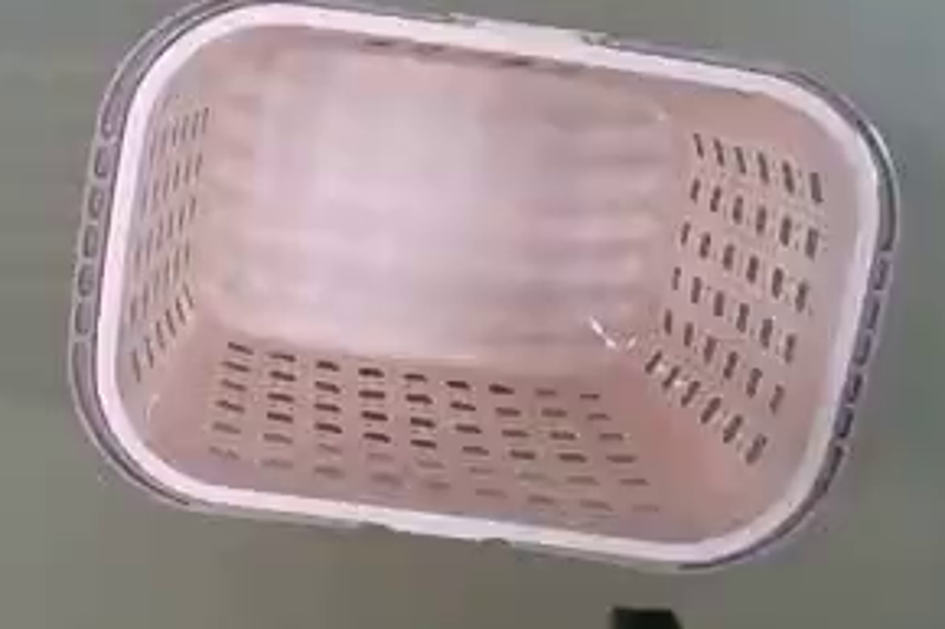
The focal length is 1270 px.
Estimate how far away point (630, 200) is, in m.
0.636
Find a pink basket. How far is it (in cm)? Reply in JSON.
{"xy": [487, 278], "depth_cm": 64.4}
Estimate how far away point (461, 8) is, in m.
0.625
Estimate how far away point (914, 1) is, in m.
0.627
